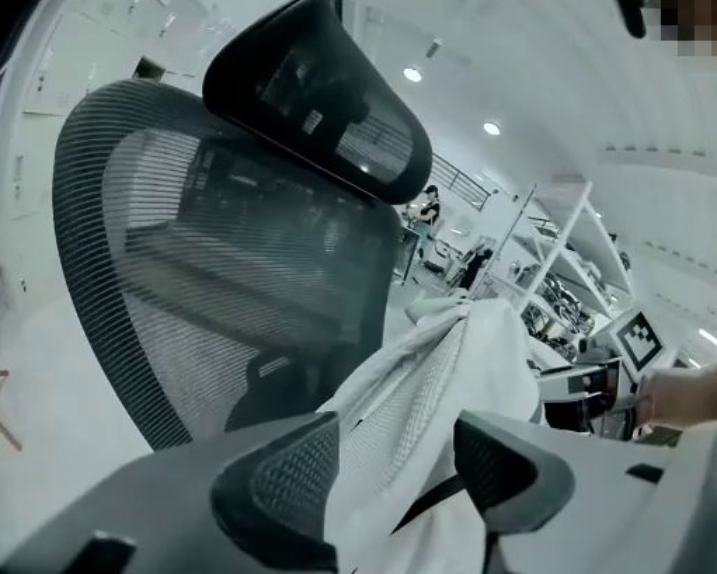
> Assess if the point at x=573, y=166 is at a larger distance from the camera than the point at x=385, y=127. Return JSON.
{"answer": true}
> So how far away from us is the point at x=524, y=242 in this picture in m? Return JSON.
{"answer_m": 1.59}
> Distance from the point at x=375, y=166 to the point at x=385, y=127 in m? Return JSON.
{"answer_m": 0.06}
